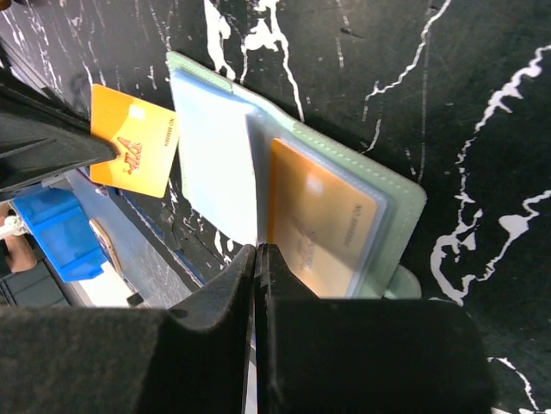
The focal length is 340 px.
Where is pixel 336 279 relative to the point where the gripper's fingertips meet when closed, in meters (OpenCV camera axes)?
(0.036, 0.015, 0.008)

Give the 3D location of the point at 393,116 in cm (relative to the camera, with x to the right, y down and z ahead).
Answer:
(3.8, -3.1, 11.0)

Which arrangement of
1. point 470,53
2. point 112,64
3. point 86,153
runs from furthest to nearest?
point 112,64, point 86,153, point 470,53

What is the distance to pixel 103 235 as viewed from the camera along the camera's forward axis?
0.715m

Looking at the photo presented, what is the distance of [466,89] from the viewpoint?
9.1cm

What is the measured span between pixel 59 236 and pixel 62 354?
896mm

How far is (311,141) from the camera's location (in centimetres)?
13.4

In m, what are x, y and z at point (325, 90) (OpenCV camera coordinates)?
(0.018, -0.044, 0.125)

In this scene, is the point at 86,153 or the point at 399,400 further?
the point at 86,153

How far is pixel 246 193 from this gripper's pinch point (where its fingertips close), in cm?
4.3

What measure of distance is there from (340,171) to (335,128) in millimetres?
17

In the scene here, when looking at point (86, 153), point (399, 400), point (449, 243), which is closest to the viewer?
point (399, 400)

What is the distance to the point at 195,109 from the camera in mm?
176

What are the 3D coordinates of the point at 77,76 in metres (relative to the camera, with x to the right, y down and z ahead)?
(-0.201, -0.135, 0.339)

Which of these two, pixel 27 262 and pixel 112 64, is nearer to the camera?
pixel 112 64

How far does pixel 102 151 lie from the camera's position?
0.734 feet

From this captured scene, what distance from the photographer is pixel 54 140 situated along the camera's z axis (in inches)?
8.31

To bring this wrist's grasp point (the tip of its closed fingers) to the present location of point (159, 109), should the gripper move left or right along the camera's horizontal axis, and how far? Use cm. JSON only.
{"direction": "left", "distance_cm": 6.5}

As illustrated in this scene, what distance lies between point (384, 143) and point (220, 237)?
171mm

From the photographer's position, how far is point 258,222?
0.594ft

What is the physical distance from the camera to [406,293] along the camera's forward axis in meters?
0.137

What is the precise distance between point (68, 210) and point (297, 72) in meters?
0.813

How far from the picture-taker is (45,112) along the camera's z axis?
20.8 centimetres

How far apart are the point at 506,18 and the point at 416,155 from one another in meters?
0.043

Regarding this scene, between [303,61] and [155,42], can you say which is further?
[155,42]

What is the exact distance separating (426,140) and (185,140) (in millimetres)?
139

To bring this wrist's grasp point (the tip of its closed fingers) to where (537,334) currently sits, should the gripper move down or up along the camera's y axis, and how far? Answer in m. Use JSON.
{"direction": "down", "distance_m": 0.023}
